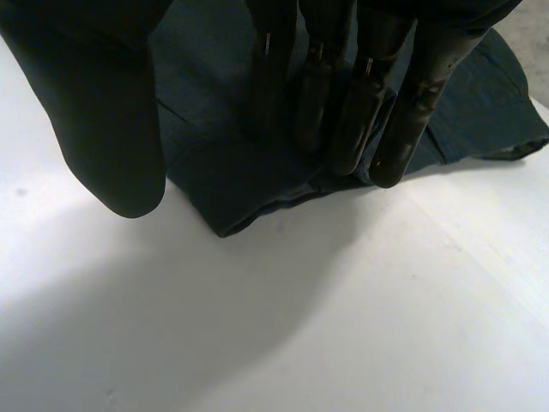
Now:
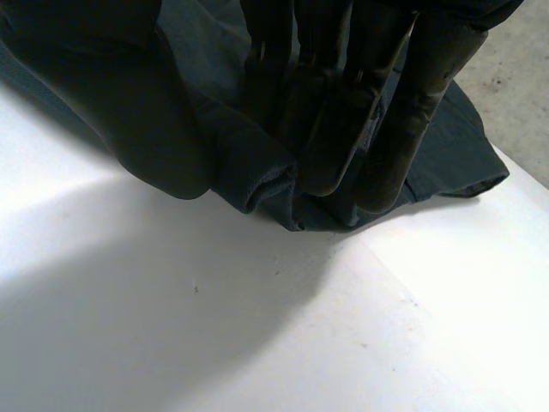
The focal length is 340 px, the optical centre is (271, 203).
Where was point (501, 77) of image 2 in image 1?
out of view
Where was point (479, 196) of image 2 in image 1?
[524, 159]
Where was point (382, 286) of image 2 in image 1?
[421, 231]
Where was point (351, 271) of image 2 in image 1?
[393, 218]
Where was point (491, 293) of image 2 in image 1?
[527, 244]
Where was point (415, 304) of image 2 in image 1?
[451, 247]
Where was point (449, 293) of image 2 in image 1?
[484, 241]
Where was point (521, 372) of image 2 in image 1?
out of view
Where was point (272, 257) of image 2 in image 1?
[327, 203]
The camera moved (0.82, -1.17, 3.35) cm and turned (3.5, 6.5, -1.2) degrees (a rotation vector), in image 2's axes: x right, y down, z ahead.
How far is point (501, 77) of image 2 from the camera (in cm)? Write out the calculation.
Same point in image 1: out of view, so can't triangulate
Depth ≈ 56.2 cm
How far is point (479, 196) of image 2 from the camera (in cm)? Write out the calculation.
Same point in image 1: (524, 159)
Lens distortion: small
Without the rotation = (524, 159) rotated by (-3.5, -6.5, 1.2) degrees = (468, 187)
Parallax in x = 468 - 479 = -11 px
Pixels from centre = 468 - 271 = 197 px
Depth = (focal length * move right - pixels from centre * move ahead) / parallax = (340 * 0.82 - 197 * 3.35) / (-11) = (278.8 - 659.95) / (-11) = -381.15 / (-11) = 34.6 cm
